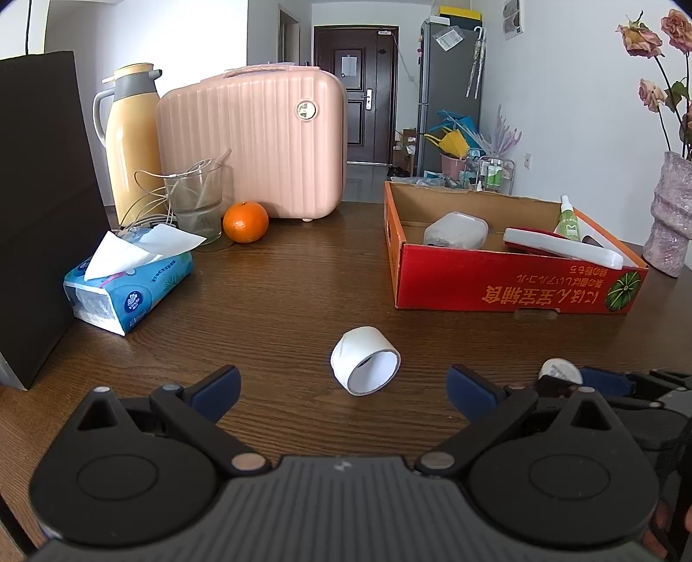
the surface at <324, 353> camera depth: 26 centimeters
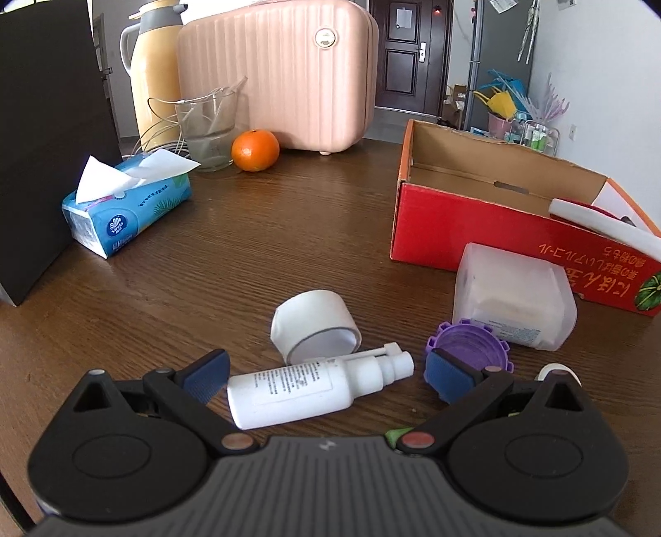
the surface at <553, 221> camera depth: 18 centimeters
